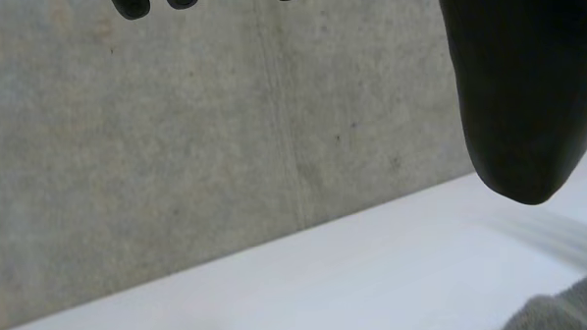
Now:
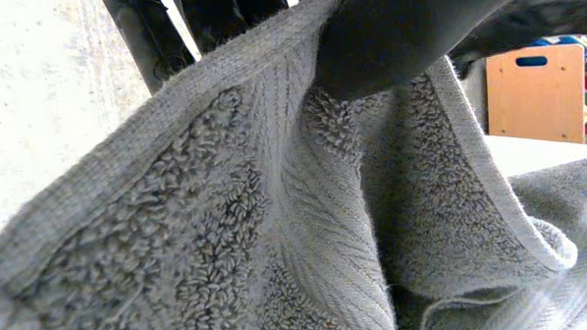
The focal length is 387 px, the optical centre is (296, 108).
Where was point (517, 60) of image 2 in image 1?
out of view
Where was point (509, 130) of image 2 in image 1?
out of view
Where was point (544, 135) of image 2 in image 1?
out of view
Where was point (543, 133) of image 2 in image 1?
out of view
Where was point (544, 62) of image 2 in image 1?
out of view
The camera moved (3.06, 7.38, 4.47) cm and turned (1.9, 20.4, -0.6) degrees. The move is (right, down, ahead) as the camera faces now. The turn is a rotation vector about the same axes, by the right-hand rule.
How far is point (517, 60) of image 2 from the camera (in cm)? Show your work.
Match in image 1: out of view, so can't triangulate
Estimated depth ≈ 121.7 cm
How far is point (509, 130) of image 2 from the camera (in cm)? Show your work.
Match in image 1: out of view, so can't triangulate
Estimated depth ≈ 129.2 cm
